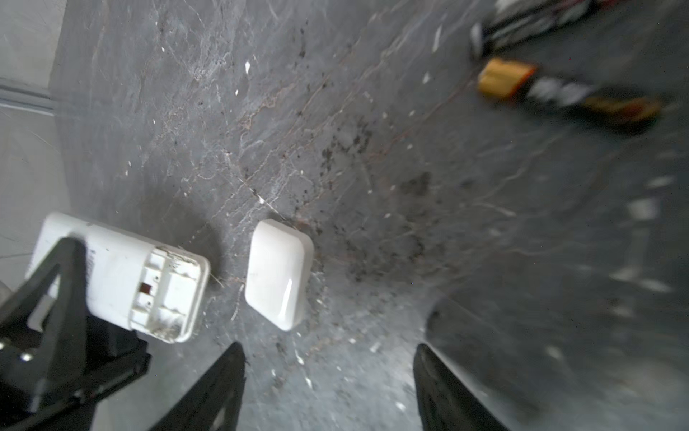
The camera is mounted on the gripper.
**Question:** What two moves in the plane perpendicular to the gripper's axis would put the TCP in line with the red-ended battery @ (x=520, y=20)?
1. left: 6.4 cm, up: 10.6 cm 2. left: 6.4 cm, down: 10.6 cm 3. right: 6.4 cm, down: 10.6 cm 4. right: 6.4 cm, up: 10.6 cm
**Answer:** 4

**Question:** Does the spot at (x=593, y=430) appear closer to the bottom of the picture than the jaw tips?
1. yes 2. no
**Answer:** 1

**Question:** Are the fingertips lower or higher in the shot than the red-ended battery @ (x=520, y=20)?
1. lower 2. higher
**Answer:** 1

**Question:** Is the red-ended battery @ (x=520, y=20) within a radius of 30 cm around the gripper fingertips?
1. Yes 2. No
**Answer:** 1

